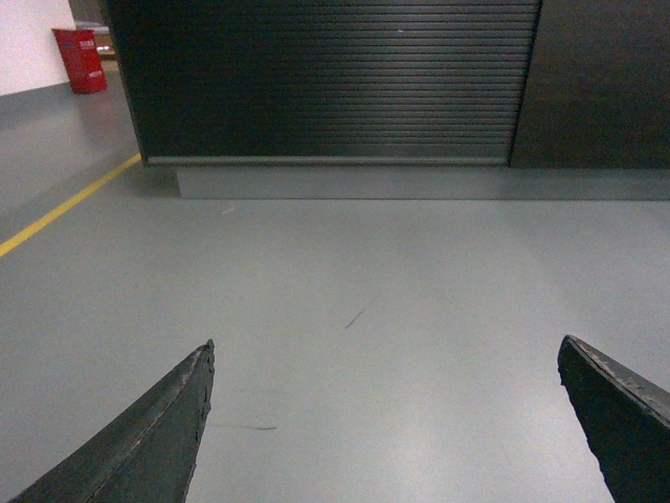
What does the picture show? A mostly empty, smooth grey surface with a dark ridged panel behind it and two dark gripper fingers in front.
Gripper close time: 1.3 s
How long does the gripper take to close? The gripper takes 1.3 s to close.
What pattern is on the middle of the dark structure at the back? Horizontal ridges
Camera distance of the point at (556,26)? No need to be exact. Tell me briefly. The point at (556,26) sits about 1.3 m away.
depth from camera for the point at (271,101)
No need to be exact. Tell me briefly. It's about 1.4 m away.
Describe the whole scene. A smooth, pale grey surface fills most of the view, with a few thin dark marks on it. Behind it stands a dark structure with a ridged section, and to the left are a yellow line and a red object. Two dark gripper fingers reach in from the bottom corners.
How far does the camera sit from the point at (552,154)? No need to be exact. Tell me briefly. About 1.4 m from the camera.
Say whether the point at (363,315) sits closer to the lens than the dark panel at pixel (597,83) does. Yes or no? yes
